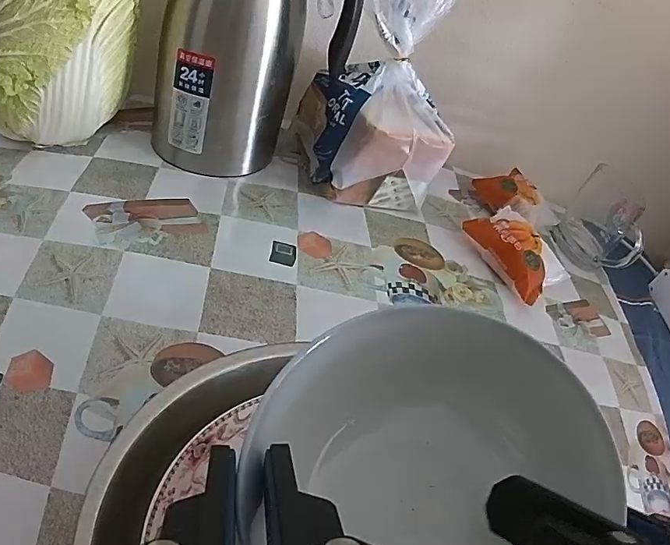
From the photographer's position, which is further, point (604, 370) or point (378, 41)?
point (604, 370)

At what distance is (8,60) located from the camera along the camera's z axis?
0.297 m

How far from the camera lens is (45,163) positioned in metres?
0.377

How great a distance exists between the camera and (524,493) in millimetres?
119

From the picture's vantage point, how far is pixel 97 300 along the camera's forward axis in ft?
0.968

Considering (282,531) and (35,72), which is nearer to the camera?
(282,531)

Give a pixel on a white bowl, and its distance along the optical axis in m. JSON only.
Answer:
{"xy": [439, 416], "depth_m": 0.158}

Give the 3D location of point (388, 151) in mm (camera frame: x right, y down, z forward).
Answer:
(48, -104, 404)

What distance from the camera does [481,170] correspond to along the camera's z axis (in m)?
0.618

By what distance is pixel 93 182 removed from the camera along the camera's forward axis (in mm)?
377

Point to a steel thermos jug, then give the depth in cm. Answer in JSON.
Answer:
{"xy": [237, 50], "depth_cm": 36.0}

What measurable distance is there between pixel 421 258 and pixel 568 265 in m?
0.235

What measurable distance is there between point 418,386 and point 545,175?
0.570 meters

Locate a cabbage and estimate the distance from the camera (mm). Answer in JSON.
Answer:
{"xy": [61, 34], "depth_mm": 301}

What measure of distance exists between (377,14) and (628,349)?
0.433 meters

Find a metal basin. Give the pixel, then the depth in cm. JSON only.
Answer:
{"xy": [128, 486], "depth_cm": 17.0}

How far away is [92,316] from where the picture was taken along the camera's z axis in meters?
0.285

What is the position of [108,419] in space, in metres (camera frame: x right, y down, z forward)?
(-0.128, 0.083, 0.241)

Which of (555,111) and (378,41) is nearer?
(378,41)

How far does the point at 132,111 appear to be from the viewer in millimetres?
481

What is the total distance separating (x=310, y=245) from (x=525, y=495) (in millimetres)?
304

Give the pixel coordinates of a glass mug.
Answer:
(595, 237)

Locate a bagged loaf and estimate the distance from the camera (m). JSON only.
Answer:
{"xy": [385, 128], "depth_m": 0.393}
